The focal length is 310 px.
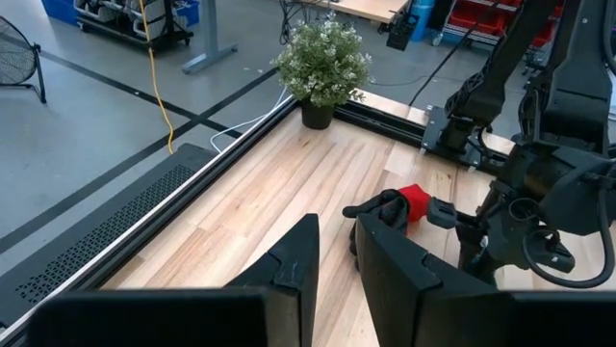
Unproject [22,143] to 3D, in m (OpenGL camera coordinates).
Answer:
(-1.623, 0.186, -1.738)

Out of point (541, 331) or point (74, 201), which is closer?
point (541, 331)

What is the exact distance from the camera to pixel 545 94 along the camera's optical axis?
0.34m

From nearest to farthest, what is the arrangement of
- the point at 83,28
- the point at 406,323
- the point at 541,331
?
the point at 541,331 < the point at 406,323 < the point at 83,28

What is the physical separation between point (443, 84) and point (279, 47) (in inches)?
67.37

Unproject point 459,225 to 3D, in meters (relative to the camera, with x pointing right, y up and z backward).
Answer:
(0.199, -0.065, -0.415)

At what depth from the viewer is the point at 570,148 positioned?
312 mm

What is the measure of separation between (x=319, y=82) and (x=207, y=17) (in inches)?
98.78

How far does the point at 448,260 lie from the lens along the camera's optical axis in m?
0.48

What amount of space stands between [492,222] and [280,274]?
0.39 m

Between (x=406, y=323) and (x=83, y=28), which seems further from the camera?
(x=83, y=28)

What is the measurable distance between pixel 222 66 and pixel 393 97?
1.54 m

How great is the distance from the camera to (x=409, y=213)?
0.48 m

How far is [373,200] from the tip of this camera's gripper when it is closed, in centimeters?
39.3

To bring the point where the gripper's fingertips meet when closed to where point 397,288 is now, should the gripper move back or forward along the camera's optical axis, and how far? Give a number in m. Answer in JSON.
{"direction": "back", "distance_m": 0.042}

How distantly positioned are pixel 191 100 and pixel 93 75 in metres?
0.81

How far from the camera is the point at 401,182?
60.2 cm

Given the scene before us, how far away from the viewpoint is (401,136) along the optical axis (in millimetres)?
700

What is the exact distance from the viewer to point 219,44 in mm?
3083

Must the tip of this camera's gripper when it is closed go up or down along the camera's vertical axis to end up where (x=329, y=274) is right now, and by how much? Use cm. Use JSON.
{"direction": "down", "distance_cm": 11.8}

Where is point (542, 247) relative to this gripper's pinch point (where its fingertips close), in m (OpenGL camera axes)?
(0.246, -0.059, -0.231)

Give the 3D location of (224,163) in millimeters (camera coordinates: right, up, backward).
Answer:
(-154, 23, -558)

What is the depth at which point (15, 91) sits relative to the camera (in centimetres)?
207.7

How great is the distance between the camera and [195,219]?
47.3 centimetres

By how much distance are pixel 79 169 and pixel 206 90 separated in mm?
1097

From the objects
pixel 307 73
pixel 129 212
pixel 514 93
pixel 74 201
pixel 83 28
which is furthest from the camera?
pixel 514 93
